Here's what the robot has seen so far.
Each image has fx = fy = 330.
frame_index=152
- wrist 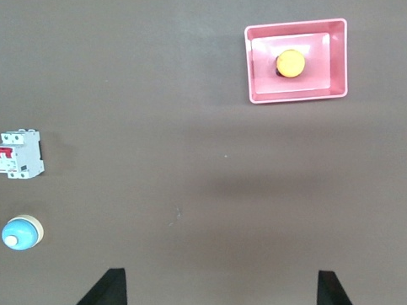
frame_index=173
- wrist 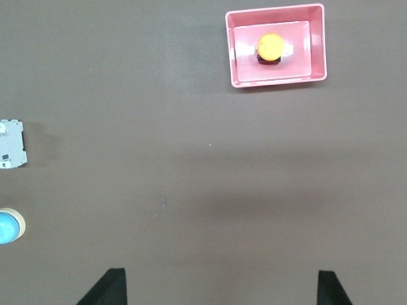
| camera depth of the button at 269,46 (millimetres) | 466 |
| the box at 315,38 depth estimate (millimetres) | 516 |
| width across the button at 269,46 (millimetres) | 38 |
